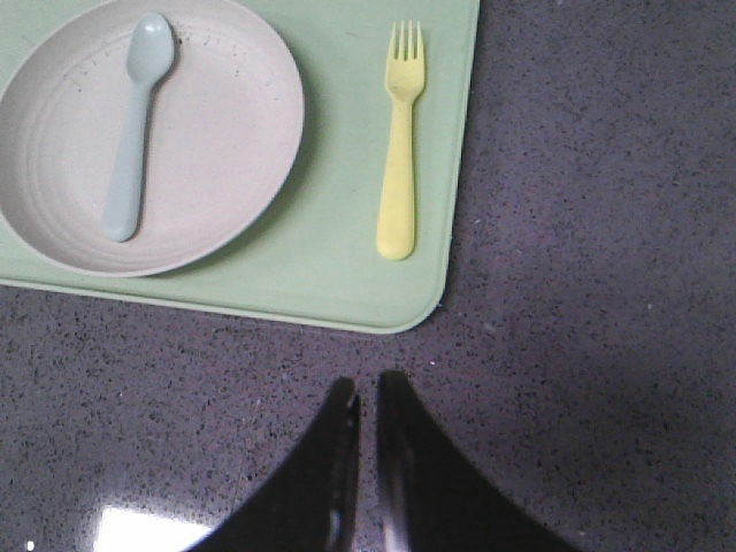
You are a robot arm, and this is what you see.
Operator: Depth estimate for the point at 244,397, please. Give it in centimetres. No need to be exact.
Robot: 32 cm
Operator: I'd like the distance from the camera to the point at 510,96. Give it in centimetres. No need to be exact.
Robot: 36 cm
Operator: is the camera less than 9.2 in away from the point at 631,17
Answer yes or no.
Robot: no
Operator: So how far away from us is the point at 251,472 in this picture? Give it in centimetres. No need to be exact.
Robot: 30 cm
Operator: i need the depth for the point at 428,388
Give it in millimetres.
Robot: 308 mm
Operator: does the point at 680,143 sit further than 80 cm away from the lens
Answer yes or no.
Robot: no
